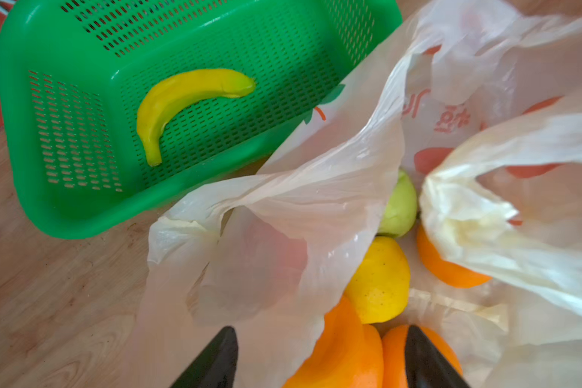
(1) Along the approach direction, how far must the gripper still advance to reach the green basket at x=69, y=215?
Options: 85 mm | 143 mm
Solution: 143 mm
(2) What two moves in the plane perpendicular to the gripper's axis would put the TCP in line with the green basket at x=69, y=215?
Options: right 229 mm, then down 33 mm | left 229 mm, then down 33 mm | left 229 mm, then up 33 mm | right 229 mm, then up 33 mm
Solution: left 229 mm, then down 33 mm
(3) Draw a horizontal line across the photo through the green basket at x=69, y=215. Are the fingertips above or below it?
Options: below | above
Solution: below
